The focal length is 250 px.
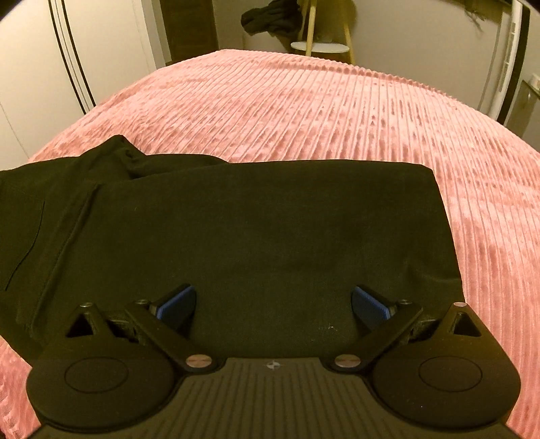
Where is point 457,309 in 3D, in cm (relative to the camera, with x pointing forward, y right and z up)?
(7.3, 6.9, -2.9)

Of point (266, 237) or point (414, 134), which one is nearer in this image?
point (266, 237)

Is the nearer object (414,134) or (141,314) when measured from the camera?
(141,314)

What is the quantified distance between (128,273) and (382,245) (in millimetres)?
174

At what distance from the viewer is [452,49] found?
39.07 inches

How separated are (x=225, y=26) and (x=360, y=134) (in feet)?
8.42

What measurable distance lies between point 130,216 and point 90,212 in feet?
0.17

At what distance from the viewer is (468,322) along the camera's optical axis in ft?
0.22

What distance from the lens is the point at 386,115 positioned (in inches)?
11.38

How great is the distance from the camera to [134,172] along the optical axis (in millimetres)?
227

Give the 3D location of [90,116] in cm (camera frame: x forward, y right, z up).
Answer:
(39.4, -38.5, 24.2)

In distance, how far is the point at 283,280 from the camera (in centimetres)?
14.2

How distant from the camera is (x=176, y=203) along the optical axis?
0.17m

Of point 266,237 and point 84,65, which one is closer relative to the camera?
point 266,237

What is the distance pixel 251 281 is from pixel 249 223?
0.04m

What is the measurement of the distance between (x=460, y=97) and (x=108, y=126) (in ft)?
6.22

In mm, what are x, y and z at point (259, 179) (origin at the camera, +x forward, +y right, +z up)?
(179, -10, 37)

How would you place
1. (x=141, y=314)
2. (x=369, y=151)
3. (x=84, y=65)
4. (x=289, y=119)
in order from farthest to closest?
1. (x=84, y=65)
2. (x=289, y=119)
3. (x=369, y=151)
4. (x=141, y=314)

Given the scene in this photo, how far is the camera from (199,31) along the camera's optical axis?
1.98 metres

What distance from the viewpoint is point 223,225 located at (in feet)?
0.54

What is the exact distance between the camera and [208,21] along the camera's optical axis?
188.4 cm

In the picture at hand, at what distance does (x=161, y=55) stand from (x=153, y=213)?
4.948ft

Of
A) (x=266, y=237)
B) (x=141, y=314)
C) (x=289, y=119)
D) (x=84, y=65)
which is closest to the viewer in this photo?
(x=141, y=314)
